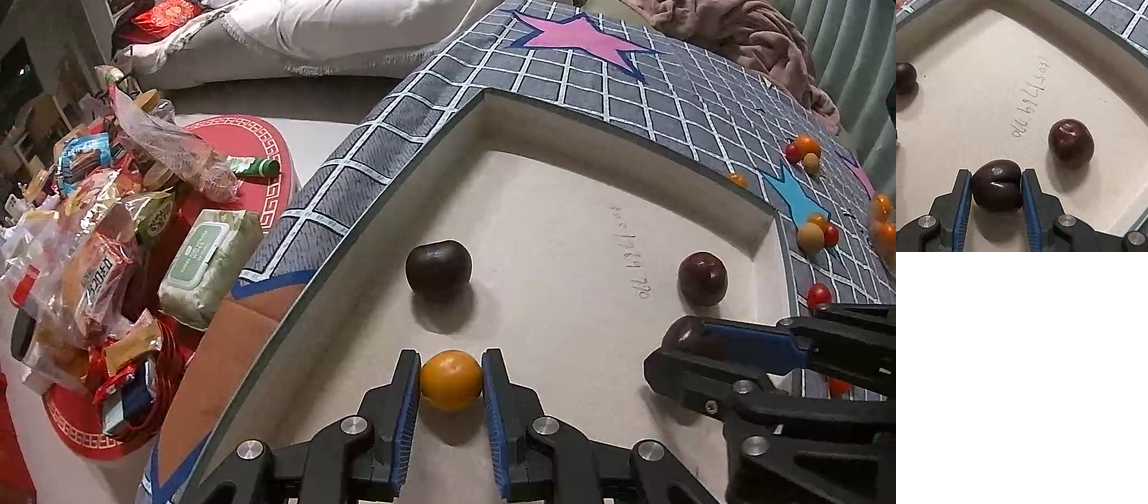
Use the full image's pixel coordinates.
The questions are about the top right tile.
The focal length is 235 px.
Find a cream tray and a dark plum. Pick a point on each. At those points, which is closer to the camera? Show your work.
Cream tray: pixel (1076, 26), depth: about 15.0 cm
Dark plum: pixel (997, 188), depth: about 10.8 cm
Depths: 10.8 < 15.0
Answer: dark plum
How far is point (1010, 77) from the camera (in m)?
0.16
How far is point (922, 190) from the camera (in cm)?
14.2
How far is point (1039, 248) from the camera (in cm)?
6.7
